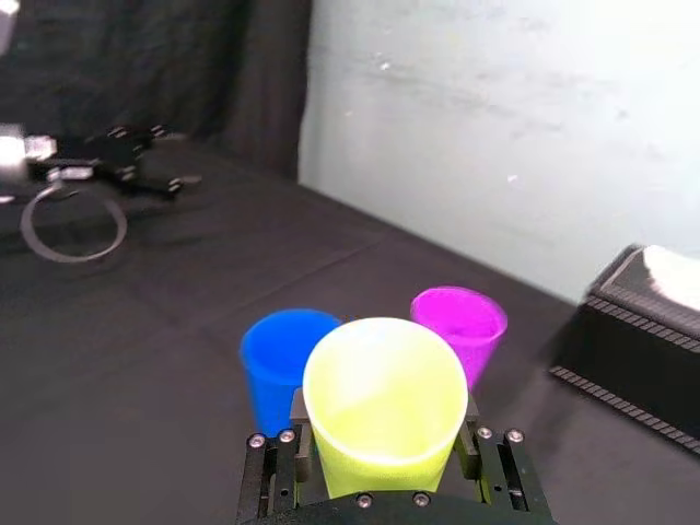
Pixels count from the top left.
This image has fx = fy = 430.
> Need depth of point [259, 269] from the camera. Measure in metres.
0.481 meters
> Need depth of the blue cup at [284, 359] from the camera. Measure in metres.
0.296 meters
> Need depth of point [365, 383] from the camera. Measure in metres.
0.184 meters
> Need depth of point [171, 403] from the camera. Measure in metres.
0.309 meters
